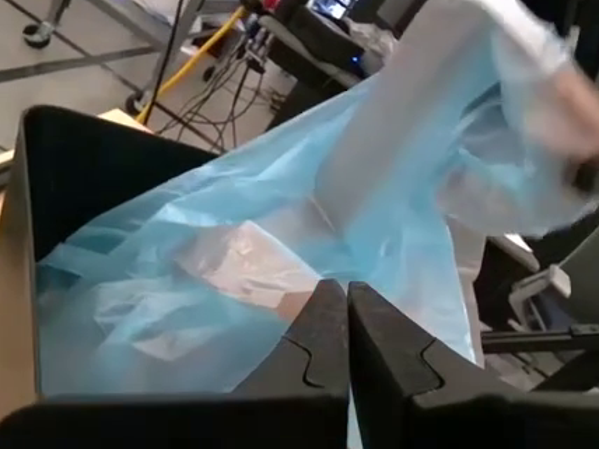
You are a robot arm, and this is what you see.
the surface at column 568, row 431 camera depth	0.04 meters.
the surface at column 111, row 104 camera depth	2.33 meters.
the surface at column 6, row 127 camera depth	1.75 meters.
the surface at column 367, row 348 camera depth	0.08 meters.
the surface at column 104, row 48 camera depth	2.74 meters.
the surface at column 60, row 49 camera depth	2.46 meters.
